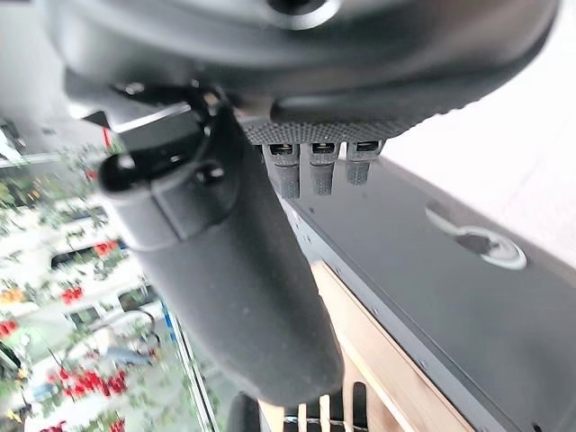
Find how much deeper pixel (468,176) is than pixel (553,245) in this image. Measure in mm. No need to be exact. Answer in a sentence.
How much farther pixel (468,176) is than pixel (553,245) from the camera: 100 millimetres.
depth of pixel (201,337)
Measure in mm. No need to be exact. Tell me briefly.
The photo places pixel (201,337) at a depth of 72 millimetres.
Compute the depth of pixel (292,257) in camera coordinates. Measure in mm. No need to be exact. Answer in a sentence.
Relative to the camera, pixel (292,257) sits at a depth of 77 millimetres.
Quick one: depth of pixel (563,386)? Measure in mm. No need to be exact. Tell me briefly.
The camera sees pixel (563,386) at a depth of 316 millimetres.
